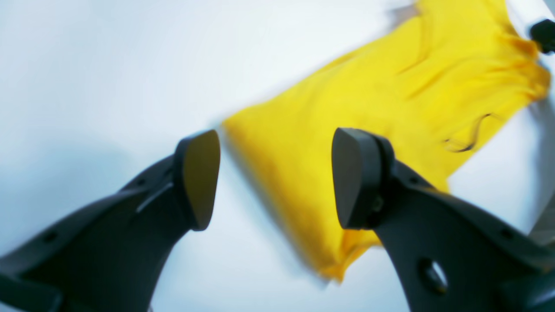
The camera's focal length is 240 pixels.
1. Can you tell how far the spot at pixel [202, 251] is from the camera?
195 millimetres
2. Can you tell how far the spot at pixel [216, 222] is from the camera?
203 millimetres
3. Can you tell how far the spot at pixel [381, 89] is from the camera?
272 millimetres
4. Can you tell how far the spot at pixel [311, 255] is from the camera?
214 millimetres
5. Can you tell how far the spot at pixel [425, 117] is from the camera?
285 millimetres
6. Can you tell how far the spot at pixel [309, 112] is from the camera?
234 millimetres
